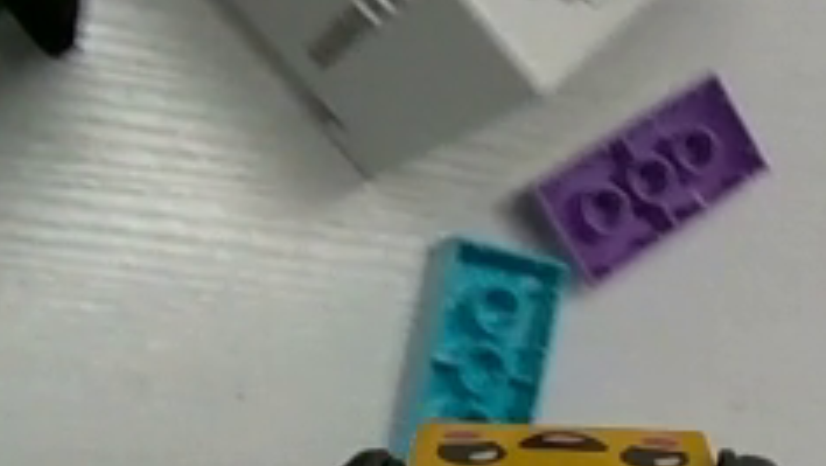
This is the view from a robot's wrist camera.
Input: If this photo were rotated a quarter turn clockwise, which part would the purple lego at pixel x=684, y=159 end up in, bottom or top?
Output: bottom
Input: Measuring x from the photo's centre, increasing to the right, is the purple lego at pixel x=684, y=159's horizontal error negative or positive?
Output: positive
